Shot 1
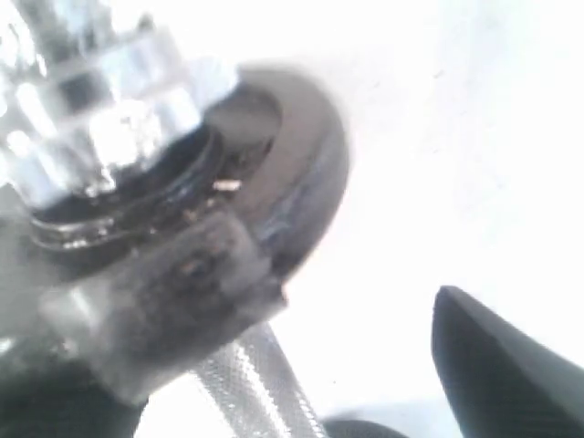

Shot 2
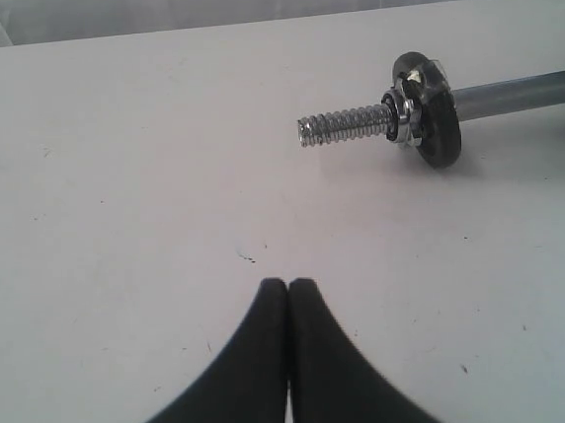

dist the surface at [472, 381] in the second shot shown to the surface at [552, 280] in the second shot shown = 9.0 centimeters.
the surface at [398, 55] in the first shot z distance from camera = 13.0 centimeters.
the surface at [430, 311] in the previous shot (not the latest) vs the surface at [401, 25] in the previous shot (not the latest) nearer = The surface at [401, 25] in the previous shot (not the latest).
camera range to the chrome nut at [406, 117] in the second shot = 35.1 centimeters.
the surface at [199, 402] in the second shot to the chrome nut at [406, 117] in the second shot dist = 31.4 centimeters.
